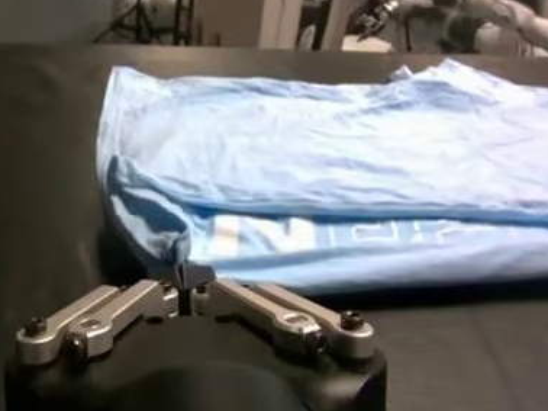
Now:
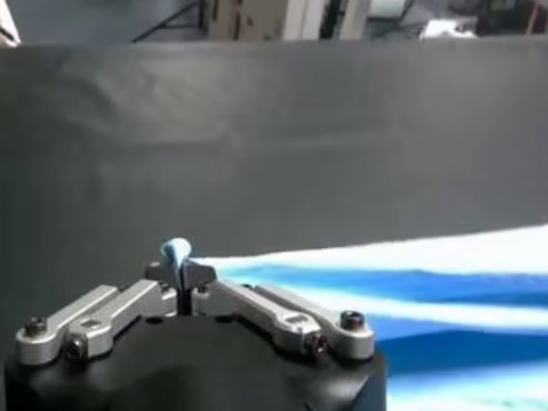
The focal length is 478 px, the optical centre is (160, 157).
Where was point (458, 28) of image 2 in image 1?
hidden
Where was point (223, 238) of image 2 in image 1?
hidden
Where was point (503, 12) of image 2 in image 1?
hidden
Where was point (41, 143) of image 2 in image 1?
out of view
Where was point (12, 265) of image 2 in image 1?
out of view
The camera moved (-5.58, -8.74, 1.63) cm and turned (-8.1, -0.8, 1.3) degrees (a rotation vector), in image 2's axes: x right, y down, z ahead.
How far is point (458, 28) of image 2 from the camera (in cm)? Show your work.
Same point in image 1: hidden, so can't triangulate
Depth by eye ≈ 203.6 cm
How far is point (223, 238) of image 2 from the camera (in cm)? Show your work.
Same point in image 1: hidden, so can't triangulate
Depth by eye ≈ 31.8 cm
